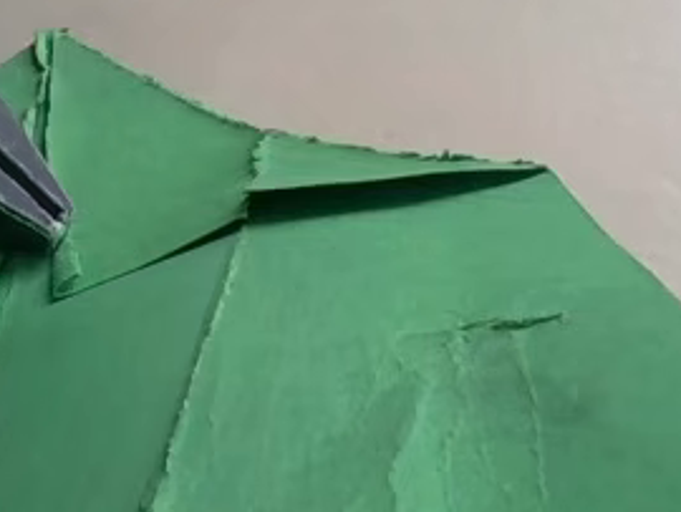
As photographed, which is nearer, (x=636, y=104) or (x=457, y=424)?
(x=457, y=424)

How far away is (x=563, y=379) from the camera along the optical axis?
0.08 meters

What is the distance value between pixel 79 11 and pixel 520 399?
13.5 cm

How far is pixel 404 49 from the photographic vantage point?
0.16 m

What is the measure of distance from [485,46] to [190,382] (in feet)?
0.29

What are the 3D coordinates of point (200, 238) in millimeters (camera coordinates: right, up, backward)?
(-17, 2, -122)

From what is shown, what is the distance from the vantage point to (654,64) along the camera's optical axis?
5.92 inches

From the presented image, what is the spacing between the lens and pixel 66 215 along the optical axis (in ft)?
0.43

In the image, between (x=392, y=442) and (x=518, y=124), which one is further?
(x=518, y=124)

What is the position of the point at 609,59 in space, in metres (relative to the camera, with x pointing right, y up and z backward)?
(0.039, 0.029, -0.152)

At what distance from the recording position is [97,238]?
0.427ft

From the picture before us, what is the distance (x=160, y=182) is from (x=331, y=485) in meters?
0.08

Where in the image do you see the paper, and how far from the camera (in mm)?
(432, 407), 74 mm

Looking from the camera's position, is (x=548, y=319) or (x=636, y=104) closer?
(x=548, y=319)

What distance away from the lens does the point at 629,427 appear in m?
0.07

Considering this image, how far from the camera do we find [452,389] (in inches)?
3.01

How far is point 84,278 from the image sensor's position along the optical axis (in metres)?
0.12

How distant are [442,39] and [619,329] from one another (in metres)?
0.09
